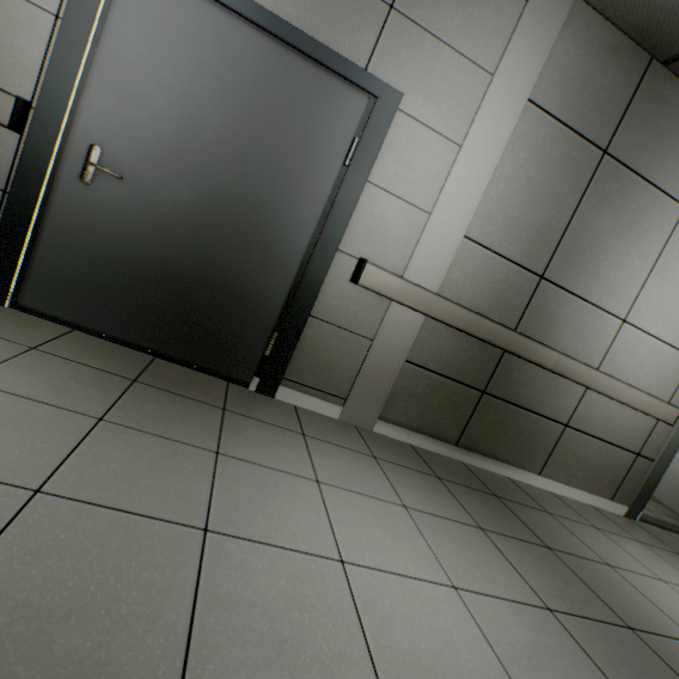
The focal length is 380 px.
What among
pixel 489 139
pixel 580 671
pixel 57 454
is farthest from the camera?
pixel 489 139

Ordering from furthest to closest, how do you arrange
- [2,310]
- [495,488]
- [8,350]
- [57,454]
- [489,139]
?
[495,488], [489,139], [2,310], [8,350], [57,454]

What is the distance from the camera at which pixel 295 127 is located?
2.37m

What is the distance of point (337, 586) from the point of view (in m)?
1.25

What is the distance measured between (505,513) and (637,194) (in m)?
2.64

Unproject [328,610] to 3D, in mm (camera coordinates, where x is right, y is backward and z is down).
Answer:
(-36, -1141, 808)

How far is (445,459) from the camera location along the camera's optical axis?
10.1 ft

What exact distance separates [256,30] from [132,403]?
86.9 inches

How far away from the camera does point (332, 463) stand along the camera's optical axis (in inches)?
83.4

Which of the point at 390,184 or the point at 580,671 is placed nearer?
the point at 580,671

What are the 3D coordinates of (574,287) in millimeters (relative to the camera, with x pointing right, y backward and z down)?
(1865, -3127, -415)

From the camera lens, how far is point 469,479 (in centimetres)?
285

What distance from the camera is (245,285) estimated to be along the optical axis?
8.24 feet

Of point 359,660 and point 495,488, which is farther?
point 495,488

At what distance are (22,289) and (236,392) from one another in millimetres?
1407

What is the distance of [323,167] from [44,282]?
1.85m

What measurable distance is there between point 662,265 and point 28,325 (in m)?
4.62

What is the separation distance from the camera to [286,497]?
160cm

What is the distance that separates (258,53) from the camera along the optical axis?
2240 mm

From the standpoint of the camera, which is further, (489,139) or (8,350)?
(489,139)

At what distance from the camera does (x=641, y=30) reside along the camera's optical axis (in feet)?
8.75

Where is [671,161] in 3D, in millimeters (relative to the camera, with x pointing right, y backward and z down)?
(2568, -3075, -1379)

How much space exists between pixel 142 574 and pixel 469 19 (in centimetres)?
335
